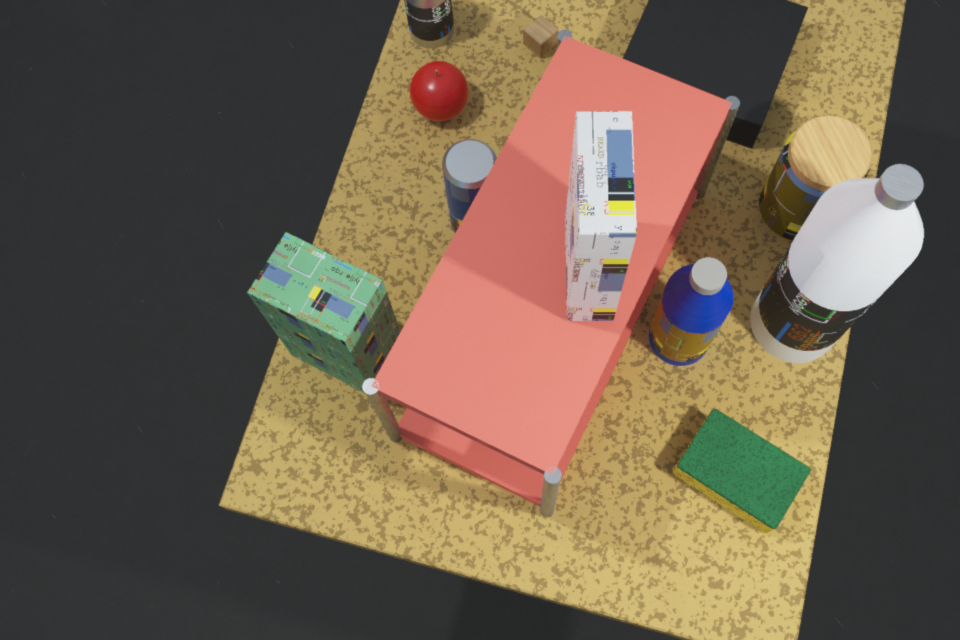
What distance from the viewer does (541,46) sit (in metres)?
1.128

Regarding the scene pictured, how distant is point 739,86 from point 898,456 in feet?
2.835

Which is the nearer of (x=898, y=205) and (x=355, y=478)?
(x=898, y=205)

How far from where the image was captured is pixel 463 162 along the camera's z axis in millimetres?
960

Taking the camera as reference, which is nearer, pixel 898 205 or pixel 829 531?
pixel 898 205

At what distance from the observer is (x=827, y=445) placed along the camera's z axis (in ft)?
3.258

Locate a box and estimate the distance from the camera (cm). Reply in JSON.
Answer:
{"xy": [721, 50], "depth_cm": 108.7}

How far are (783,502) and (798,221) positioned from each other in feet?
0.926

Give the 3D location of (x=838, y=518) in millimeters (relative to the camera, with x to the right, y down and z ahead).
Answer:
(579, 321, 1637)

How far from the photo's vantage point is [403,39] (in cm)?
116.6

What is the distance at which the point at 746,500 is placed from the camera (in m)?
0.942

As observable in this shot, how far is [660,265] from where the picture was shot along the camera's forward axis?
3.427 ft

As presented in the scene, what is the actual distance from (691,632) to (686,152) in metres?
0.441

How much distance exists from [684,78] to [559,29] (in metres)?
0.170

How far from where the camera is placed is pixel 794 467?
95.0 cm

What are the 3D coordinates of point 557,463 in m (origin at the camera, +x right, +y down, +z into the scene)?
(0.062, 0.115, 0.812)

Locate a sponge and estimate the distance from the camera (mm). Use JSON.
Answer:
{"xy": [742, 471], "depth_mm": 951}

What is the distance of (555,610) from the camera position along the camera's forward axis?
1.606m
